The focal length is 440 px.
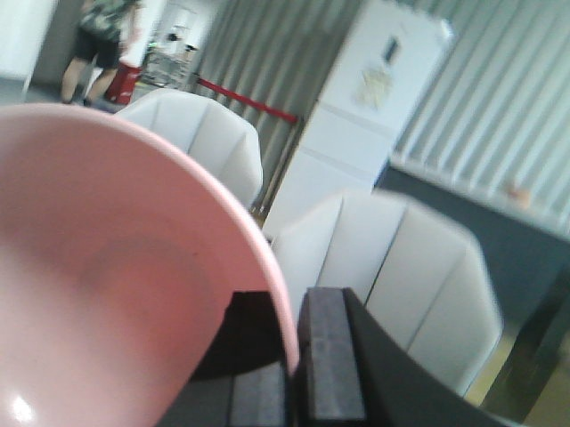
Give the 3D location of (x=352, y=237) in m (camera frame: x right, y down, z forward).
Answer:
(0.155, 0.075, 0.974)

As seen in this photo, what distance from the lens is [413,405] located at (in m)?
0.07

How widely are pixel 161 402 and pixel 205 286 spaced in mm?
41

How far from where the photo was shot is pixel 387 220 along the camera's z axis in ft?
3.27

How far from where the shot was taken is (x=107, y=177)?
0.453 feet

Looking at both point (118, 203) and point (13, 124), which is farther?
point (118, 203)

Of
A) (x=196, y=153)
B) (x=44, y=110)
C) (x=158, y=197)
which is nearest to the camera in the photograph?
(x=44, y=110)

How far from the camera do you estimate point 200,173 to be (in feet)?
0.35

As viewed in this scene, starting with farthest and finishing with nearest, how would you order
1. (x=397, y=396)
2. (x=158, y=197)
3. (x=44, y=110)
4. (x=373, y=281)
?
1. (x=373, y=281)
2. (x=158, y=197)
3. (x=44, y=110)
4. (x=397, y=396)

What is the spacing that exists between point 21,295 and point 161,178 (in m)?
0.07

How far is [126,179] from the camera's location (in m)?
0.14

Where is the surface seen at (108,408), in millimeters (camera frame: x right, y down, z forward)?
(-57, 67, 145)

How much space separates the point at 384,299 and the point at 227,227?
0.89m

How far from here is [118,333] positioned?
15.5cm

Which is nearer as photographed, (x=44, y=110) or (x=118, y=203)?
(x=44, y=110)

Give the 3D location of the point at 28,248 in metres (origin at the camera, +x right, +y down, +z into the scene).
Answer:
(-0.085, 0.015, 0.149)

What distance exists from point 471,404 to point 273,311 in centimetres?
4.5

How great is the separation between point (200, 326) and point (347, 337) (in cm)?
7.2

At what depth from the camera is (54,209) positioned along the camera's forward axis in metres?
0.14

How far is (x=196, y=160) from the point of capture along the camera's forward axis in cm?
141.5

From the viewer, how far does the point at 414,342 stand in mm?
922

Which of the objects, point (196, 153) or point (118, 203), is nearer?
point (118, 203)

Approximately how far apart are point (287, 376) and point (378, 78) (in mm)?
2855
